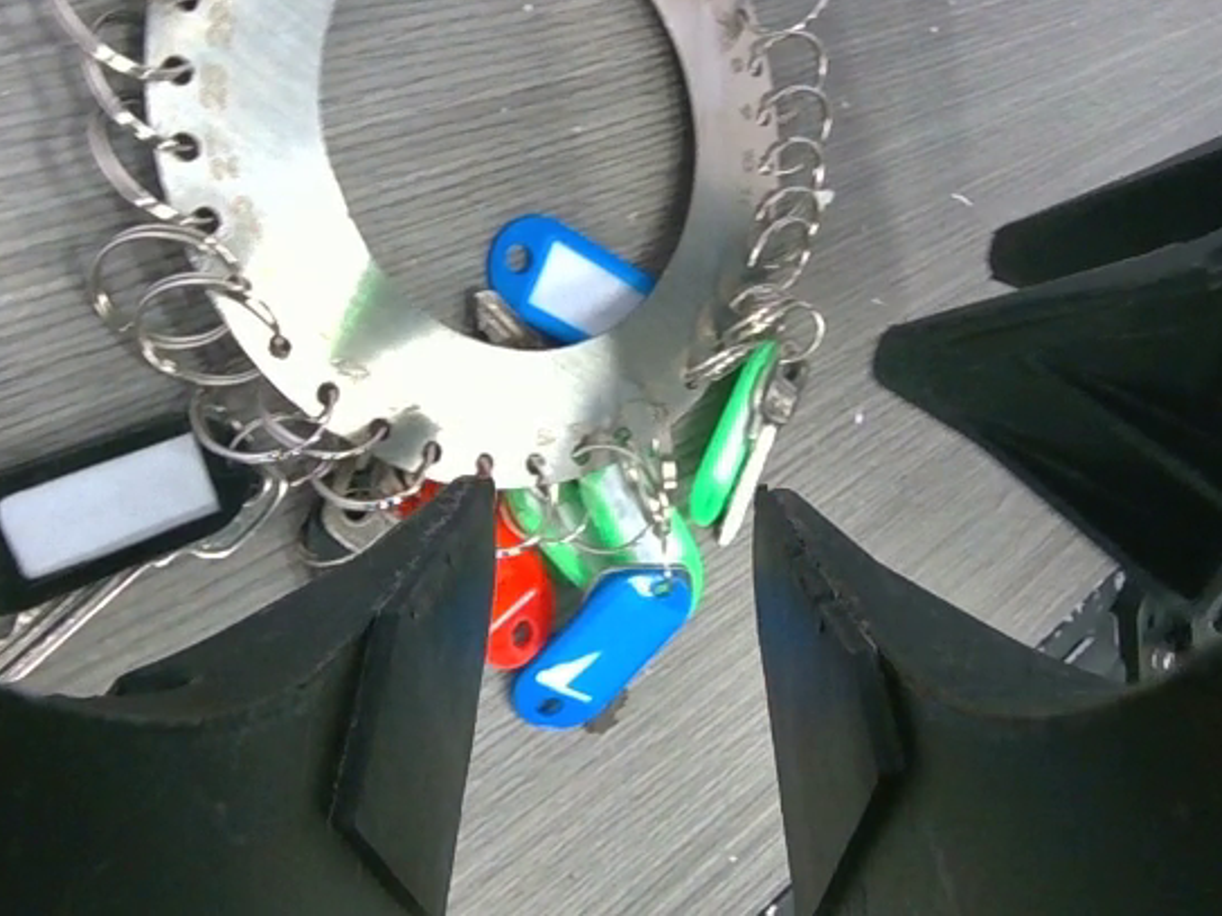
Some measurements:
How wide must the gripper open to fit around the blue tag located at (568, 284)? (in centimetres) Round it.
Answer:
2 centimetres.
what depth is the green tag located at (719, 467) at
A. 46 centimetres
B. 94 centimetres
C. 23 centimetres
D. 192 centimetres
Answer:
C
At what distance from the camera does the black-tagged key located at (43, 527) appear?
A. 26 centimetres
B. 15 centimetres
C. 8 centimetres
Answer:
B
Who is nearer to the camera, the blue tag located at (568, 284) or the metal key located at (786, 385)?
A. the blue tag
B. the metal key
Answer:
A
Longest side of the blue tag located at (568, 284) — how long? (in centimetres) Round it.
Answer:
3 centimetres.
